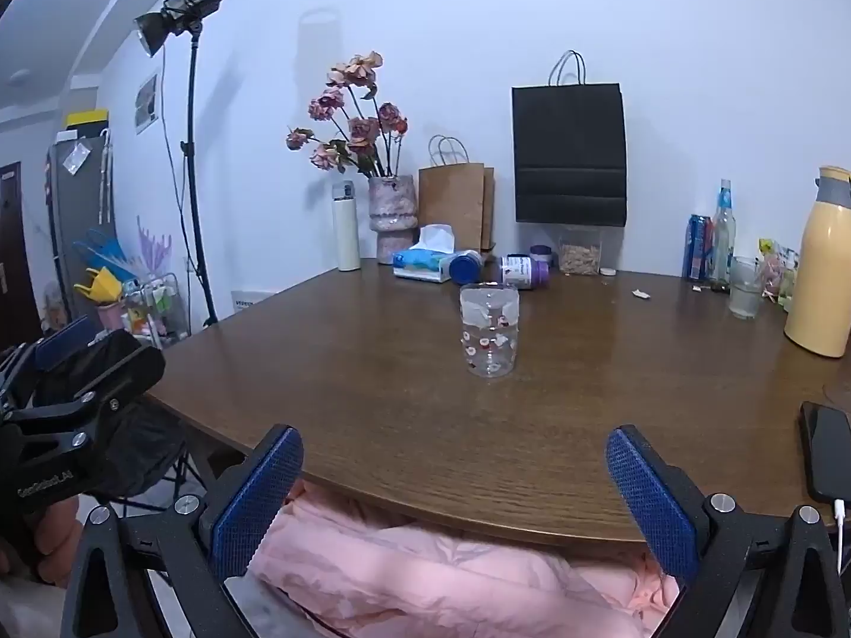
how wide the cup seen at (488,305) is?
5.9 centimeters.
Report the longest visible dimension of the cup seen at (488,305).
10.6 centimeters.
